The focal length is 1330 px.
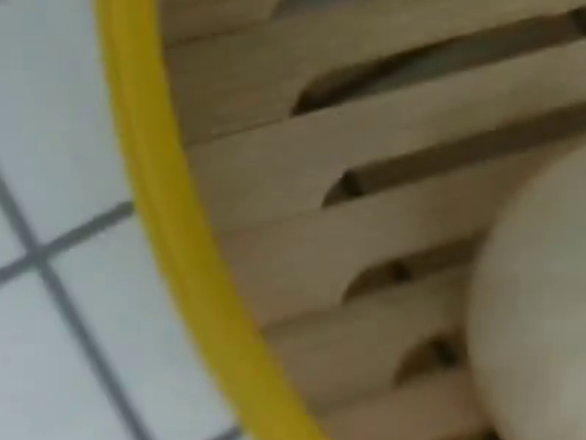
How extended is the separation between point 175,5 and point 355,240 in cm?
4.1

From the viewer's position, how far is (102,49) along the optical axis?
6.25 inches

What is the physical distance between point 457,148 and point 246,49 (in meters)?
0.034

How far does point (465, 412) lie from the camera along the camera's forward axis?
0.617 ft

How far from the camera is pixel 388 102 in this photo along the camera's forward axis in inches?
7.37

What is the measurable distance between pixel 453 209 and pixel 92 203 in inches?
2.52

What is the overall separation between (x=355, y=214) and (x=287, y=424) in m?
0.037

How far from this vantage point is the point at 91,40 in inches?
8.66

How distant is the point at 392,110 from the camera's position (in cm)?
18.7

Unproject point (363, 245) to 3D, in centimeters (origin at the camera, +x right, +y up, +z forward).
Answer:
(1.0, -0.4, 18.7)

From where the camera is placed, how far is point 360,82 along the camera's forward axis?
19.6 centimetres

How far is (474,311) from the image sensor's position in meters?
0.172

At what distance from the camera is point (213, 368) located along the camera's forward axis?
0.160m

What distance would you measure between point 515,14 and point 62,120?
7.6 centimetres

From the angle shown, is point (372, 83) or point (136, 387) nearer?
point (372, 83)

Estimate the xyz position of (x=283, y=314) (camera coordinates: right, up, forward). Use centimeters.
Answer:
(-0.1, -1.3, 18.7)

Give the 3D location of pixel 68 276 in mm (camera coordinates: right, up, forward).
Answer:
(-35, -9, 222)

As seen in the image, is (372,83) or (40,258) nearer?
(372,83)

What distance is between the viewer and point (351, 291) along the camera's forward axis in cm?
19.2

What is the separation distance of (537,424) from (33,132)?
99 millimetres
